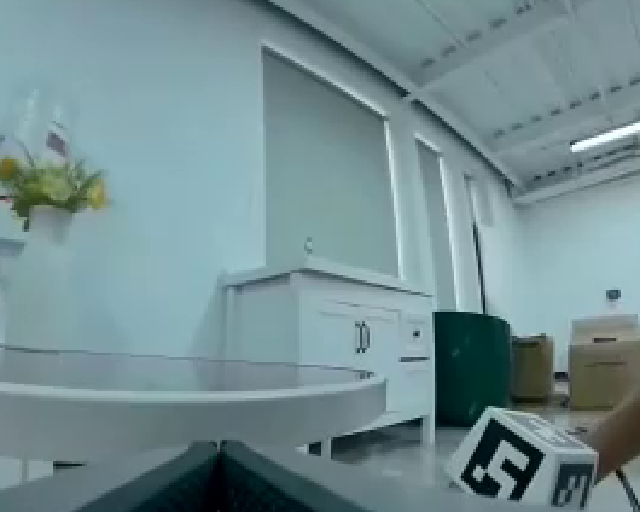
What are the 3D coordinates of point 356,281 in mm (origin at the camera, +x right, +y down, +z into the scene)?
(145, 100, 1486)

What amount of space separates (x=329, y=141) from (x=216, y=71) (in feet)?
3.203

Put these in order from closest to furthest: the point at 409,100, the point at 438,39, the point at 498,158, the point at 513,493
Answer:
the point at 513,493 < the point at 438,39 < the point at 409,100 < the point at 498,158

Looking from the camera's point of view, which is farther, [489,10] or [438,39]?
[438,39]

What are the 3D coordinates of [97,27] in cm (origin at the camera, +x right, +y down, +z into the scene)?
(-99.4, -112.7, 136.1)

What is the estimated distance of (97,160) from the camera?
1267mm

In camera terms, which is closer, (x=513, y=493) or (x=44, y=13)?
(x=513, y=493)

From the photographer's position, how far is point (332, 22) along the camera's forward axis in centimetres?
246.2

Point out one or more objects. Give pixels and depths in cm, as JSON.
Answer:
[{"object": "white cabinet", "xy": [329, 339], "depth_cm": 133.7}]

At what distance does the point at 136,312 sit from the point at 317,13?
233.0 cm

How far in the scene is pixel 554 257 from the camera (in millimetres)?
4950

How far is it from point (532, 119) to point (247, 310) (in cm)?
422.9

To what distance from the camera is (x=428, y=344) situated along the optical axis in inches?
73.23

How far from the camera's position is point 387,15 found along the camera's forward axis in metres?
2.635

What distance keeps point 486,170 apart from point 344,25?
2930mm

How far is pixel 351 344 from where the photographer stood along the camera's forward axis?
4.664 feet

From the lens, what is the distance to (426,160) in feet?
12.372

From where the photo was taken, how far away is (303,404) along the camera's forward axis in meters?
0.170
